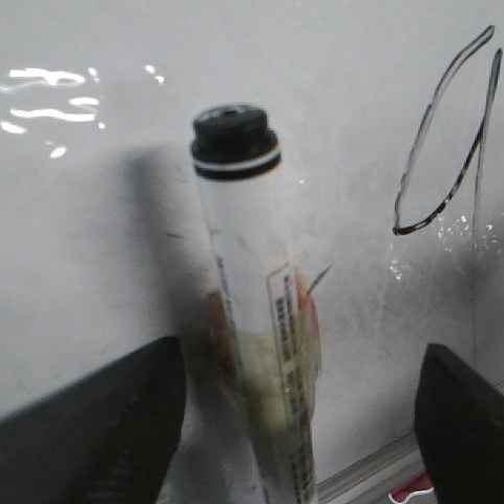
Q1. What planar move lines the claw up with the marker seen at (234, 146), no forward motion? No need to be exact. Spell it out.
A1. Left: eleven millimetres, then up: fifty-four millimetres

Q2. How far back from the lens is the marker seen at (234, 146)? No need to be exact. Spell it out.
A2. Eighty-eight millimetres

